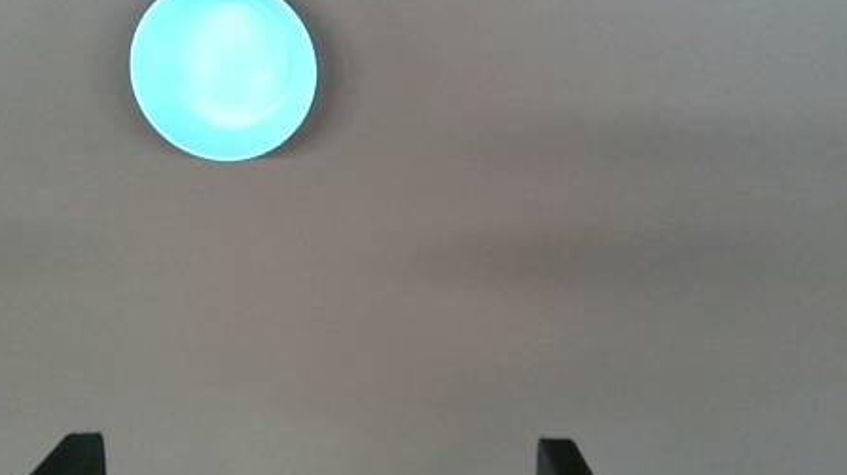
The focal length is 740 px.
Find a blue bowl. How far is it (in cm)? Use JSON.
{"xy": [222, 52], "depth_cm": 51.3}
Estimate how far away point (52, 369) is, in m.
0.570
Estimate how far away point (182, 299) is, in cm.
56.1
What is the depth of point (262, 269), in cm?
55.8
